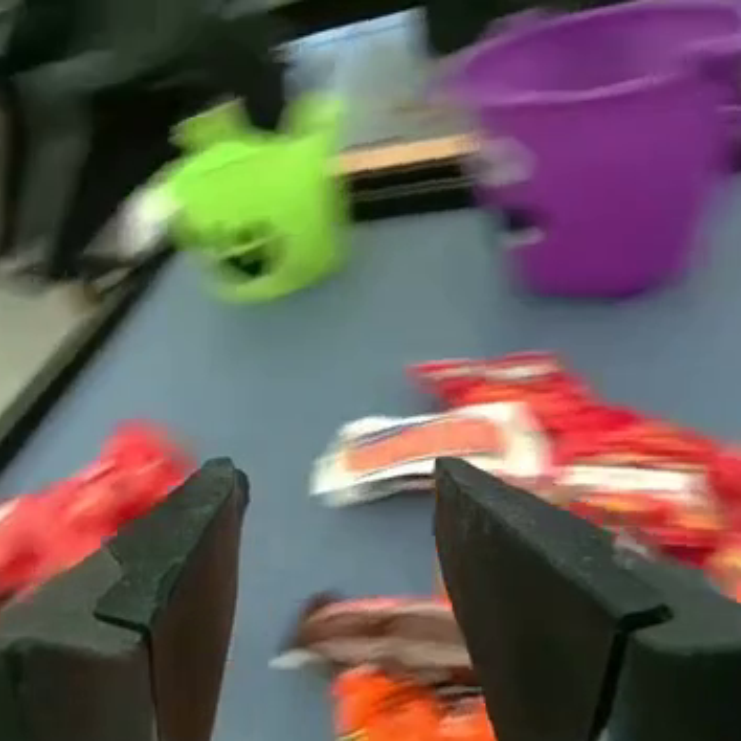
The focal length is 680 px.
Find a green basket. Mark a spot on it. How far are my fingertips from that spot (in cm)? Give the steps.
Where the fingertips would meet: at (335, 502), depth ≈ 11.0 cm
Green basket: at (252, 185), depth ≈ 45.1 cm
Ahead = object depth - fingertip depth = 45.1 - 11.0 = 34.1 cm
Right of the fingertips ≈ -2.4 cm
Down from the fingertips ≈ -15.1 cm
Straight-line distance = √(ahead² + right² + down²) = √(34.1² + (-2.4)² + (-15.1)²) = 37.4 cm
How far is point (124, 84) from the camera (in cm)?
21.2
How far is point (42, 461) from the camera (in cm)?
42.6
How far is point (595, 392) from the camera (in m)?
0.34
